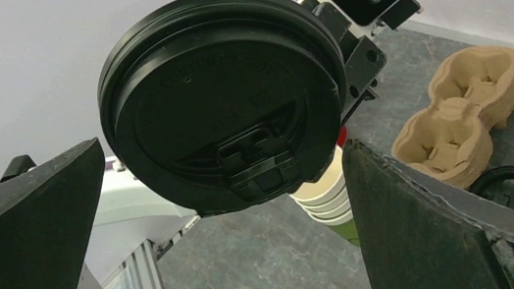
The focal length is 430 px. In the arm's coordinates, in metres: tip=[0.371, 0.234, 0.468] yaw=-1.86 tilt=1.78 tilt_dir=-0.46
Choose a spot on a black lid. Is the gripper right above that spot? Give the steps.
Black lid: at (221, 83)
Spot straight below the gripper: (222, 147)
Error right in the picture ≈ 0.015 m
Error up in the picture ≈ 0.001 m
Picture right, in the arm's axes = (cos(yaw), sin(yaw)) = (cos(-1.86), sin(-1.86)) = (-0.285, -0.958)
Picture up, in the arm's axes = (-sin(yaw), cos(yaw)) = (0.958, -0.285)
Move = error right × picture right + error up × picture up = 0.015 × (-0.285, -0.958) + 0.001 × (0.958, -0.285) = (-0.003, -0.015) m
New position = tip + move = (0.371, 0.234) + (-0.003, -0.015) = (0.368, 0.219) m
Distance to move = √((-0.003)² + (-0.015)²) = 0.015 m
Lined up (within 0.02 m)? 0.015 < 0.02, so yes
